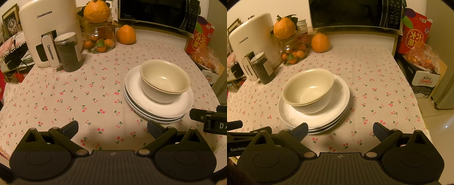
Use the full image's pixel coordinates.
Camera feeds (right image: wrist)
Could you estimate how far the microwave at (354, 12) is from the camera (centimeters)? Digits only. 35.0
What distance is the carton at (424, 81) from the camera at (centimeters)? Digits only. 51.1
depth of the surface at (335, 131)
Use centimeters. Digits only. 21.6
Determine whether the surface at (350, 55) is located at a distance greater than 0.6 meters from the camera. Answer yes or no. no
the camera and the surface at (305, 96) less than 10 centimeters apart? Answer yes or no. no
